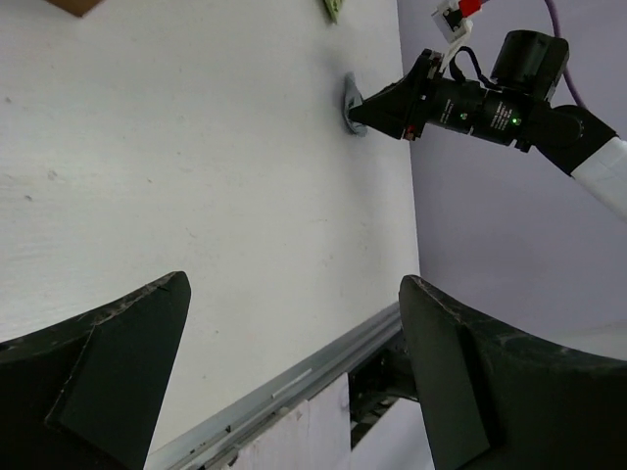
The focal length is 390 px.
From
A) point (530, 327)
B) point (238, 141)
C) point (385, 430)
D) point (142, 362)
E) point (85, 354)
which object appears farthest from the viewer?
point (530, 327)

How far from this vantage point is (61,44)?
23.9 cm

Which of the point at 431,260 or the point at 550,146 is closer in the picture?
the point at 550,146

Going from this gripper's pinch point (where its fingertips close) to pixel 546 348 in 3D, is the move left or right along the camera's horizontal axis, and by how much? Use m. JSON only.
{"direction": "right", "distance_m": 0.053}

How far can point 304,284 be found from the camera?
44.5 centimetres

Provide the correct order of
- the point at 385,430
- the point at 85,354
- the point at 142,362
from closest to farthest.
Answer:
the point at 85,354 < the point at 142,362 < the point at 385,430

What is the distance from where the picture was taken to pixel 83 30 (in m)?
0.251

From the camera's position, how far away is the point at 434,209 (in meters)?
0.792

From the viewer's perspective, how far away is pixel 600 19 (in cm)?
61.9

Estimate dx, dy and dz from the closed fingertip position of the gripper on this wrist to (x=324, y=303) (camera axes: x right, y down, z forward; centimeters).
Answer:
(2.8, 6.3, 33.0)

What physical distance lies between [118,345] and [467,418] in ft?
0.282

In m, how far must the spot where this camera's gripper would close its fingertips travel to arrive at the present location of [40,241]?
0.171

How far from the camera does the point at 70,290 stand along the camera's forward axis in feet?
0.781

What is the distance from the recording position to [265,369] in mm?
383

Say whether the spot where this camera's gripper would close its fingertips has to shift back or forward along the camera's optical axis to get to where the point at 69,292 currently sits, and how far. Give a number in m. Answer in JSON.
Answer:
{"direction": "forward", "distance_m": 0.088}

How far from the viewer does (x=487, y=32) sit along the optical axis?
2.311 ft

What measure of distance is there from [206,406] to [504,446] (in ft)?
0.967

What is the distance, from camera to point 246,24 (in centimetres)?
38.0

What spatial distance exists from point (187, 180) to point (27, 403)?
26.6 centimetres

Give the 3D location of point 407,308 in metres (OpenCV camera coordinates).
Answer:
(0.036, 0.025, 0.138)

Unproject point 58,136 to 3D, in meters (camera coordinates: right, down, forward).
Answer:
(-0.154, -0.063, 0.236)

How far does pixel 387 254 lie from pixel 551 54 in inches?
13.73

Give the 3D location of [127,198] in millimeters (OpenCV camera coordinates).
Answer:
(-127, -29, 272)

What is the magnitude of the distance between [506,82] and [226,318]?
1.322 feet

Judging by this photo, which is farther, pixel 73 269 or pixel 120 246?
pixel 120 246

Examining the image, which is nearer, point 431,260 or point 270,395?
point 270,395

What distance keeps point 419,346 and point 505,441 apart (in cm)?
5.2
